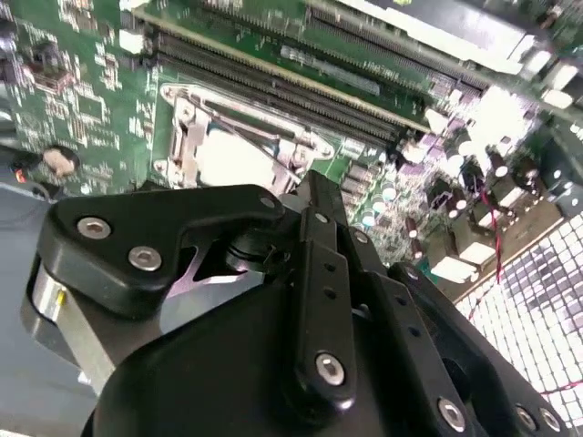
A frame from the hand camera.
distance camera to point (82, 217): 7.3 centimeters.
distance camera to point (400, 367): 7.2 centimeters.
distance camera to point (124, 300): 6.8 centimeters.
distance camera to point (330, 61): 17.0 centimeters.
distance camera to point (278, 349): 7.1 centimeters.
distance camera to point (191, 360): 6.0 centimeters.
